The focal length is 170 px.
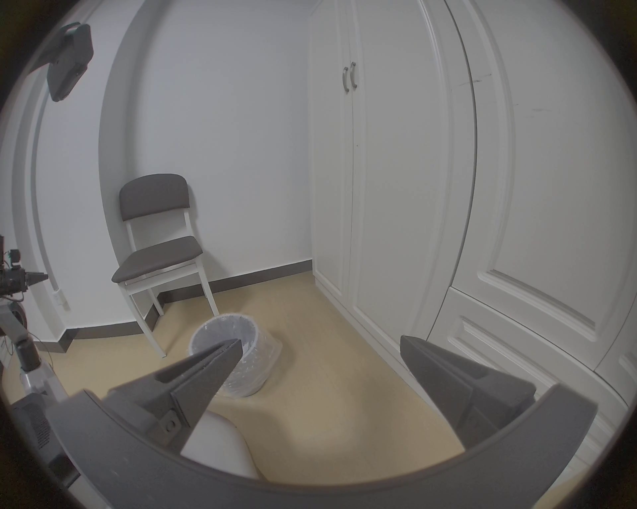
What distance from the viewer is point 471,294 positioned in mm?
282

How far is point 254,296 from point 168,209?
2.395 feet

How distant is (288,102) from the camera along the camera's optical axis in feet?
2.786

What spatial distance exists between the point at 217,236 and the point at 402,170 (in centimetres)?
103.9

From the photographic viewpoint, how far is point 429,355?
0.211ft

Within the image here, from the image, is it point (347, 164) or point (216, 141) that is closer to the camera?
point (347, 164)

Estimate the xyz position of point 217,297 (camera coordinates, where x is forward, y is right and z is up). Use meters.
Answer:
(1.031, -0.678, -0.277)

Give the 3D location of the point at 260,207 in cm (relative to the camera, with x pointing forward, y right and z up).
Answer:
(104.1, -36.8, 30.7)

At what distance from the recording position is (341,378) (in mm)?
568

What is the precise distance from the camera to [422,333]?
0.419 metres

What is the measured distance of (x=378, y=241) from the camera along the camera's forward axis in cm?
53.0

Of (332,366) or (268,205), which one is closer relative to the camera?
(332,366)

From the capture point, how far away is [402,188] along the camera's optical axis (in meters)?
0.404

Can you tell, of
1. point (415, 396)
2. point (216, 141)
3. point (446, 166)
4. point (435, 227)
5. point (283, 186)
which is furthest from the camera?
point (283, 186)

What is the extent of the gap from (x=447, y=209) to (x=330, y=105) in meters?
0.633

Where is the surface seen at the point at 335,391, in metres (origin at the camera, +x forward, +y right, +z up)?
(0.517, 0.062, -0.489)

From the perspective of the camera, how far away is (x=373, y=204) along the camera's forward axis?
51.8cm

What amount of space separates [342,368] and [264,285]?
31.19 inches

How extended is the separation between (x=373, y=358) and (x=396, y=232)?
53.1 centimetres

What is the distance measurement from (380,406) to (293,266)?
1044mm

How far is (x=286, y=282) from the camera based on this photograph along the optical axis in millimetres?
1228

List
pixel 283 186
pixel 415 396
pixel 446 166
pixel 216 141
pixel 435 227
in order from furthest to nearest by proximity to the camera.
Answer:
1. pixel 283 186
2. pixel 216 141
3. pixel 415 396
4. pixel 435 227
5. pixel 446 166

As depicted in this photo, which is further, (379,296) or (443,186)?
(379,296)
